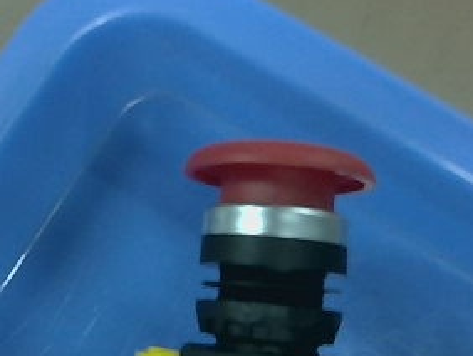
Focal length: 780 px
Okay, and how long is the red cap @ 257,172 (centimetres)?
Roughly 3.5 centimetres.
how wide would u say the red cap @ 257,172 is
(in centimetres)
Best guess: 1.1 centimetres.
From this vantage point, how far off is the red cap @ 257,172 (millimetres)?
Estimated at 143 millimetres.
